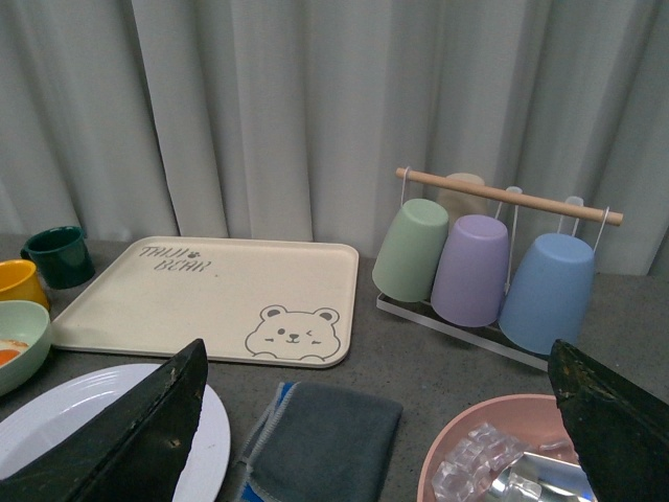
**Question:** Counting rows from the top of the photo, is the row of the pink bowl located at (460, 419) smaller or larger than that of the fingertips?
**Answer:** larger

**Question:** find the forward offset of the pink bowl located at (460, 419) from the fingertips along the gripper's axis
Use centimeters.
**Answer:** ~12.2 centimeters

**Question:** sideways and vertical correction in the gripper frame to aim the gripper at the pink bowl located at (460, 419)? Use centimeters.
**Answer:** right by 8.1 centimeters, then down by 17.9 centimeters

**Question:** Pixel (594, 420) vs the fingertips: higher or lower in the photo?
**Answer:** lower

